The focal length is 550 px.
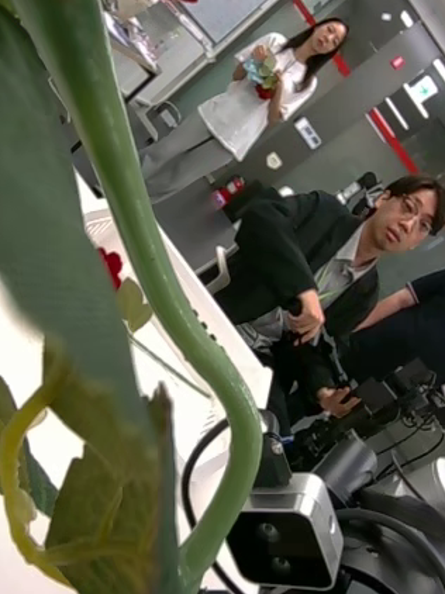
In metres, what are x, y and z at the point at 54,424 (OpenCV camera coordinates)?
(-0.178, 0.135, 0.565)

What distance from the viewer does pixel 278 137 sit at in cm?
583.3

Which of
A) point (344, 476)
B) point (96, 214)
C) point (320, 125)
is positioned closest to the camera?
point (344, 476)

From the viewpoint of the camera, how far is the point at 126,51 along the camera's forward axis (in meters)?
2.665

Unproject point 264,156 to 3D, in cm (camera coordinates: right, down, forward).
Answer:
(42.3, -145.1, 589.3)

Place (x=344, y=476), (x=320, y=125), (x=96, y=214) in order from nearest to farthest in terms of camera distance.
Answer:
(x=344, y=476) < (x=96, y=214) < (x=320, y=125)

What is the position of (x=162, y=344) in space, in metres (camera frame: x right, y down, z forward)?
(-0.097, 0.077, 0.891)

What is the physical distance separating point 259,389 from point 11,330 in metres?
0.388

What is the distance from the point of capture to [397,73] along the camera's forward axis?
18.151 feet

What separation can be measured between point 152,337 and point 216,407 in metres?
0.151

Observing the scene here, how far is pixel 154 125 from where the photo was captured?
219.28 inches

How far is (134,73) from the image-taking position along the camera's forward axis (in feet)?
13.461

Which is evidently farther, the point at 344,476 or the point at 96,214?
the point at 96,214

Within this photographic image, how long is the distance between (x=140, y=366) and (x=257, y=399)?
176 mm

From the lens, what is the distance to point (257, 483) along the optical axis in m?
0.222

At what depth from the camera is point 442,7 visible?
5319mm

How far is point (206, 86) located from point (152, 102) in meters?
0.622

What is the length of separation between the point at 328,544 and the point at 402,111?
19.404 ft

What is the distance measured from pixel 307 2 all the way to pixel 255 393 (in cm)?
572.4

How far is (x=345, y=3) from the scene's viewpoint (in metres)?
5.566

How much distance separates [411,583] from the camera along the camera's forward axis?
260 mm
